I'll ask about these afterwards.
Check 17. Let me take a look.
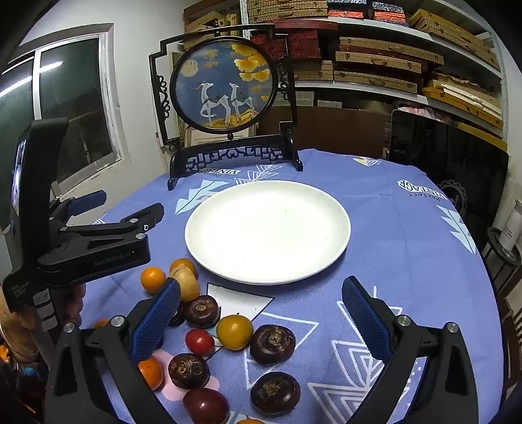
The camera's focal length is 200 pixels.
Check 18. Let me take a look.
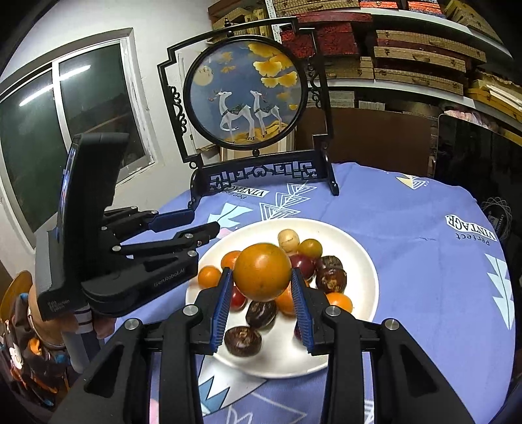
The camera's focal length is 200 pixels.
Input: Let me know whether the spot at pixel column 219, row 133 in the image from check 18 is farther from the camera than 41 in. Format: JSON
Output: {"estimate": false}
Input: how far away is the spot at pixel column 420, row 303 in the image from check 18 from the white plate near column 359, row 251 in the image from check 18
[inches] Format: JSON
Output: {"estimate_in": 4.9}
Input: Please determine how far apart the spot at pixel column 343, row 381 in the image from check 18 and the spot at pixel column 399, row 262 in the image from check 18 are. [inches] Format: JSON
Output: {"estimate_in": 11.5}
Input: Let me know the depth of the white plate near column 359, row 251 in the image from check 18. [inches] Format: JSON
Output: {"estimate_in": 10.4}
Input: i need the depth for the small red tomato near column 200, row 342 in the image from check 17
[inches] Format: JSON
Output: {"estimate_in": 6.4}
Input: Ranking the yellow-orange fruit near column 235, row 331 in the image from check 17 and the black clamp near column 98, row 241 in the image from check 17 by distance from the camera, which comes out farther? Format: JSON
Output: {"estimate": "yellow-orange fruit"}
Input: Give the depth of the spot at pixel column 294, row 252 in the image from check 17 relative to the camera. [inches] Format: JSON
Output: {"estimate_in": 11.0}
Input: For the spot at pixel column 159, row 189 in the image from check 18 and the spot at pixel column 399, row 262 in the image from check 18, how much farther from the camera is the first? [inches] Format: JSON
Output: {"estimate_in": 40.9}
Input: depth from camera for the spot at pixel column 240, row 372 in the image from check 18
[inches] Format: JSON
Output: {"estimate_in": 7.2}
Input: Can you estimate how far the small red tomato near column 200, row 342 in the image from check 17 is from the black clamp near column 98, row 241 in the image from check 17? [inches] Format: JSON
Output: {"estimate_in": 5.1}
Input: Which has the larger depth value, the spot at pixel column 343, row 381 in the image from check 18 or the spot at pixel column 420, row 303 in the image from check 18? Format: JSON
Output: {"estimate": "spot at pixel column 420, row 303 in the image from check 18"}
